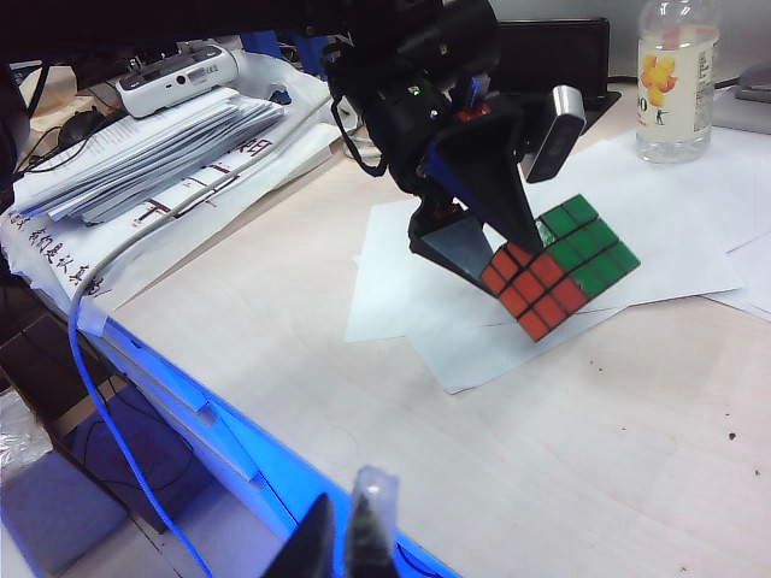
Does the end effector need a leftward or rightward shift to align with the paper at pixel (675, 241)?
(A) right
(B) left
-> A
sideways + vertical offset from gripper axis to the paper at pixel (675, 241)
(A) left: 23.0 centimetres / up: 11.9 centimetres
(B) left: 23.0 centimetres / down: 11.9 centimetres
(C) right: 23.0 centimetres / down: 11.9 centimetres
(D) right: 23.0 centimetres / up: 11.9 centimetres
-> C
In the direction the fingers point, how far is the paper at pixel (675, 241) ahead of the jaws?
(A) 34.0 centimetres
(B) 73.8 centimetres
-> A
